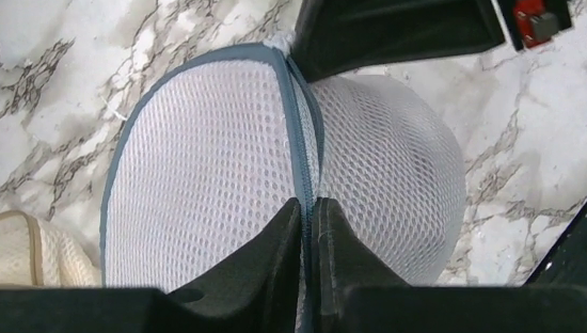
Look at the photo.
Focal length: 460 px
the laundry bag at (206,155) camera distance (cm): 18.2
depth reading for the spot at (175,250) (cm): 18.1
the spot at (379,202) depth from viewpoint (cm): 17.2
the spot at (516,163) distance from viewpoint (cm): 33.2
